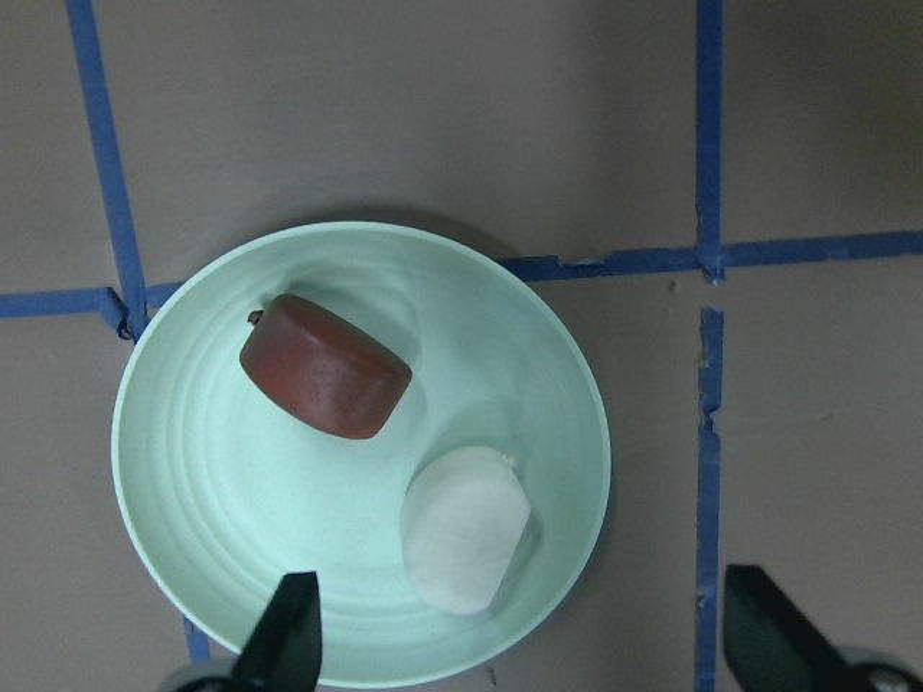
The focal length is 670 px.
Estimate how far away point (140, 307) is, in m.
0.28
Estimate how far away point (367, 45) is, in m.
0.25
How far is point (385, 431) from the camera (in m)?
0.29
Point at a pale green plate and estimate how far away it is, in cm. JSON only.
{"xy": [238, 496], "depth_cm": 29.0}
